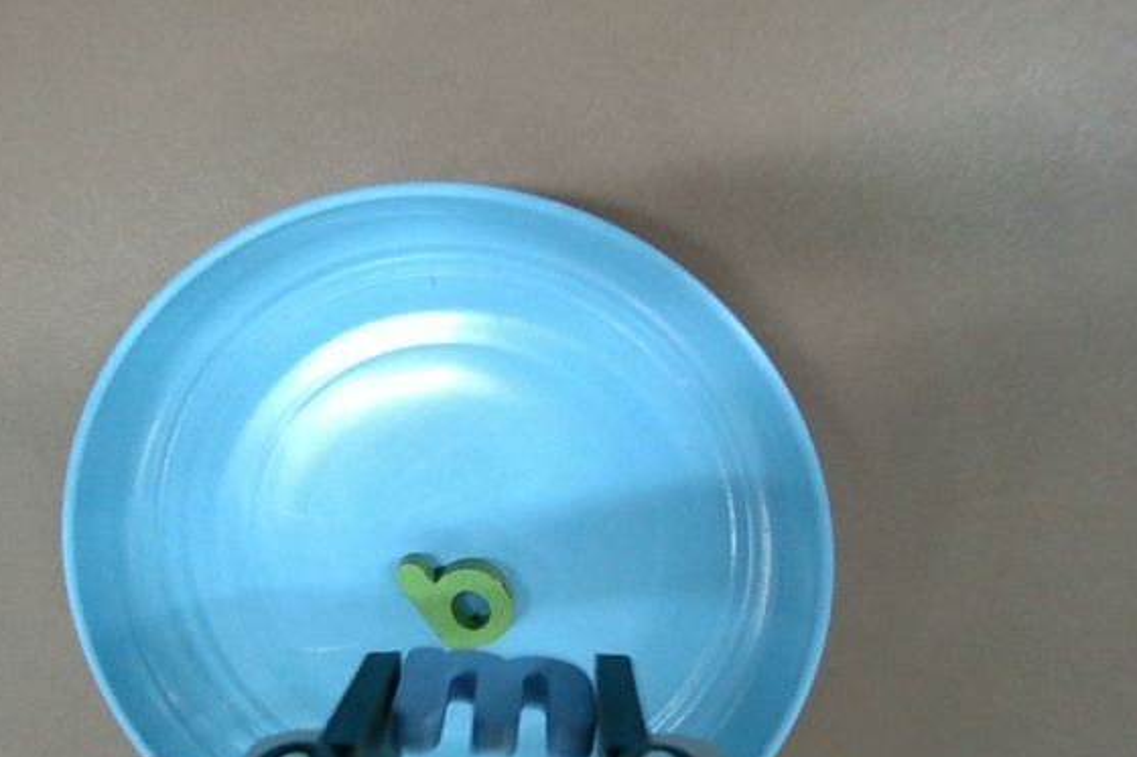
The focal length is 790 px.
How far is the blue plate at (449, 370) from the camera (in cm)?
20.0
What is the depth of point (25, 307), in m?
0.218
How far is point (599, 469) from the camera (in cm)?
21.5
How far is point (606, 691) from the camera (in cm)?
14.3
